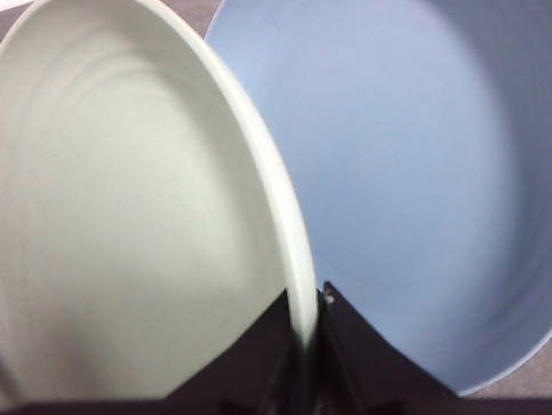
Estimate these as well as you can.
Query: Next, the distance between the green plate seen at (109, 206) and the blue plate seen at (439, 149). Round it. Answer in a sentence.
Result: The real-world distance between the green plate seen at (109, 206) and the blue plate seen at (439, 149) is approximately 13 cm.
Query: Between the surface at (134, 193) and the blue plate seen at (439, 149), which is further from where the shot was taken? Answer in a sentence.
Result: Looking at the blue plate seen at (439, 149) and the surface at (134, 193), the one further back is the blue plate seen at (439, 149).
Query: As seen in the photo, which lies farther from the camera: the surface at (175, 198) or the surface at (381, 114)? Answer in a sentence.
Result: Comparing how far the surface at (175, 198) and the surface at (381, 114) are from the camera, the farther is the surface at (381, 114).
